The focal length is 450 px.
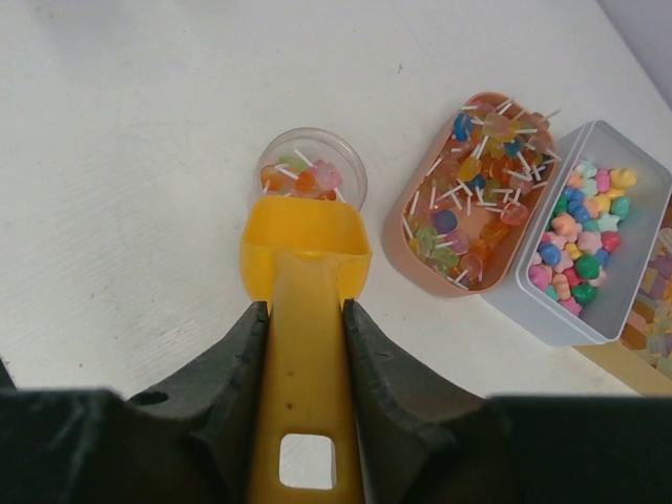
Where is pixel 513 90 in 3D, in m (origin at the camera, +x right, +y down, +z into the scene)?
(0.185, -0.168, 0.483)

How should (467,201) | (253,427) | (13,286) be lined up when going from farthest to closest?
(467,201) → (13,286) → (253,427)

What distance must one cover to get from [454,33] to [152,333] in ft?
1.365

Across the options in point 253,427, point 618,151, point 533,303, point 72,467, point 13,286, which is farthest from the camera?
point 618,151

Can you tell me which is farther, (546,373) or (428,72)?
(428,72)

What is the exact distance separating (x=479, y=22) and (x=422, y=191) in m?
0.233

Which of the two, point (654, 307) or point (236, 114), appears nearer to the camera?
point (236, 114)

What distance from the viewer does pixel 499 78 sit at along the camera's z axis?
1.581 ft

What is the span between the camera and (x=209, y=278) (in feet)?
1.143

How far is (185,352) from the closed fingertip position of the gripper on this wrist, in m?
0.216

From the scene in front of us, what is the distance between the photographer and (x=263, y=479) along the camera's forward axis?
86 millimetres

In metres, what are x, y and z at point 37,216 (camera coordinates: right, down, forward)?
(-0.222, -0.026, 0.323)

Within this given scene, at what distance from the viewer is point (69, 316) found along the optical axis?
314 millimetres

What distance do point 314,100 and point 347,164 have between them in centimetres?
7.2

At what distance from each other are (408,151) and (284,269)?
30.2 cm

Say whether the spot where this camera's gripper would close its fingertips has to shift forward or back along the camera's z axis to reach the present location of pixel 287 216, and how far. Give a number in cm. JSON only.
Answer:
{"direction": "forward", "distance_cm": 5.5}

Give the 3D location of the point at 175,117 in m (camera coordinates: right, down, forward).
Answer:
(-0.134, -0.113, 0.371)

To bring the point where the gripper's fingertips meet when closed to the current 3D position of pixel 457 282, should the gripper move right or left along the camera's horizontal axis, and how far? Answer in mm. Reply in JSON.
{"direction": "right", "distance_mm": 109}

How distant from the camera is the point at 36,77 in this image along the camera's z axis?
0.346 m

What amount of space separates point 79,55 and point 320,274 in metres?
0.336

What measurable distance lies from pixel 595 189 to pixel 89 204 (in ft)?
1.520

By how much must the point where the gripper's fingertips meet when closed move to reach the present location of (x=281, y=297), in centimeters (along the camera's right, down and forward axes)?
(-0.7, -0.5, -0.8)

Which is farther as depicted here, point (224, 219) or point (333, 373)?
point (224, 219)

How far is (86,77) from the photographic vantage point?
1.173 ft

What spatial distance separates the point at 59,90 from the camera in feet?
1.144

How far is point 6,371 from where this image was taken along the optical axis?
0.296 m

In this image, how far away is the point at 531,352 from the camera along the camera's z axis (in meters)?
0.417
